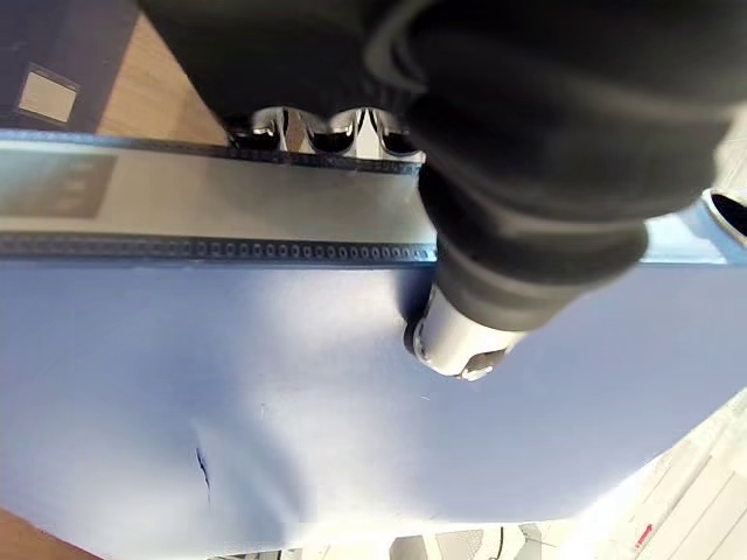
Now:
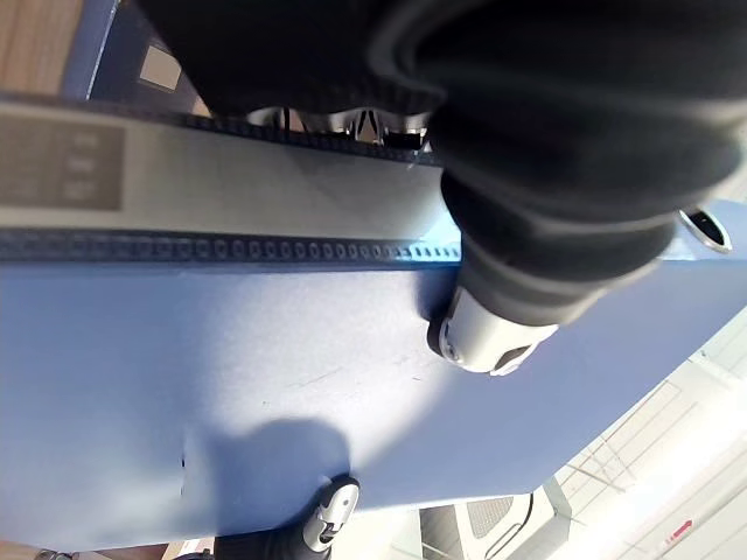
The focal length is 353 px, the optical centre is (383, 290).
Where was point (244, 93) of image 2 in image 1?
on the gripper
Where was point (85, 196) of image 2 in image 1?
moved
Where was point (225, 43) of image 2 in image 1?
on the gripper
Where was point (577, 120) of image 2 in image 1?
on the gripper
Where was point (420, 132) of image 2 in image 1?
hidden
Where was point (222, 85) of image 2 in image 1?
on the gripper
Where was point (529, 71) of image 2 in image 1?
on the gripper
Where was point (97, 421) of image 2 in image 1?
out of view
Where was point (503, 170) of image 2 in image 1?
on the gripper
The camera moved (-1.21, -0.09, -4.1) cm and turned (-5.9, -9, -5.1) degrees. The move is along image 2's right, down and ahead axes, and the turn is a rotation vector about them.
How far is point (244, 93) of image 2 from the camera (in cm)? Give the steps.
In image 1: it moves with the camera, so can't triangulate
Depth ≈ 7.1 cm
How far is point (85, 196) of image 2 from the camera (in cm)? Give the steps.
In image 1: it moved, so can't triangulate
Depth ≈ 7.8 cm
